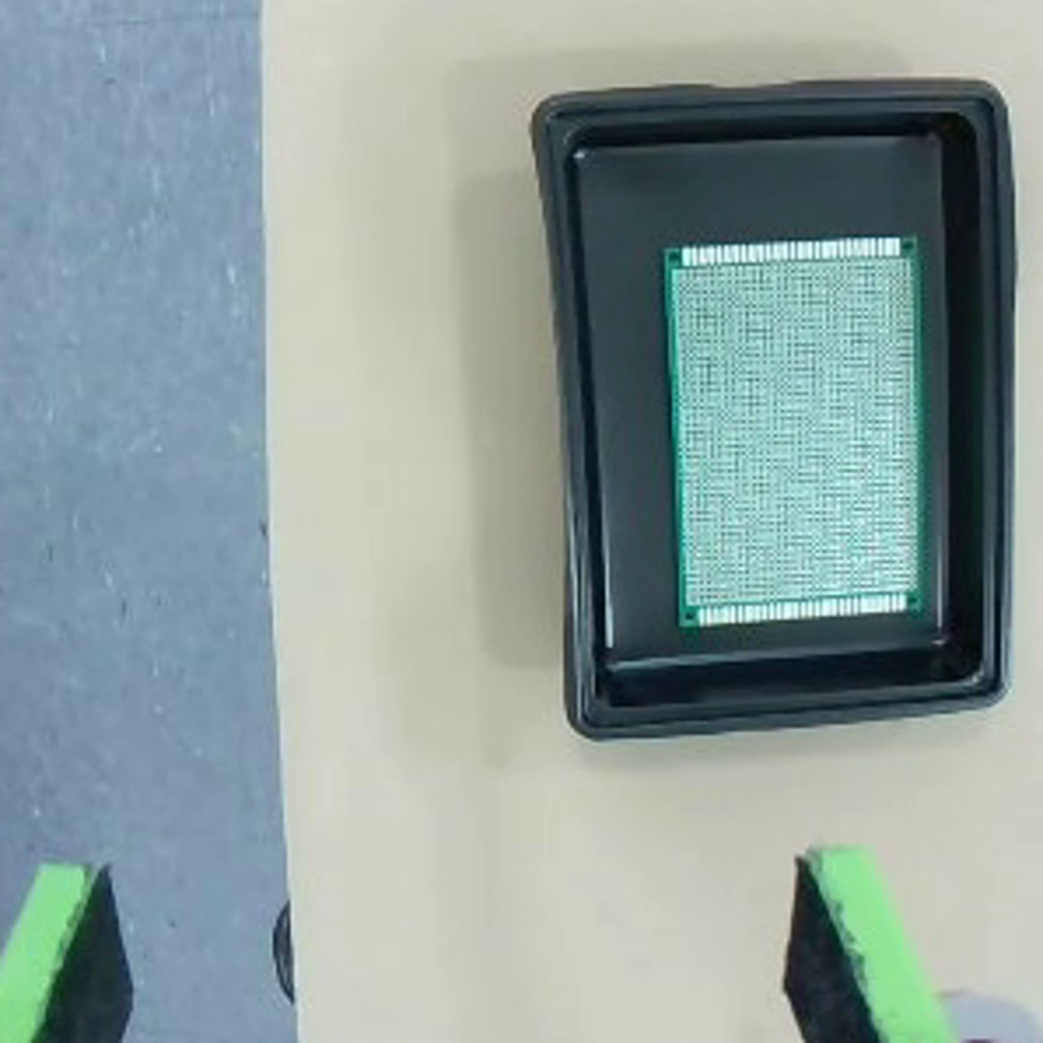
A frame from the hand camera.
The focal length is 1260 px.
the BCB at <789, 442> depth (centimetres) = 38.3
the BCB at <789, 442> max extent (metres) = 0.119
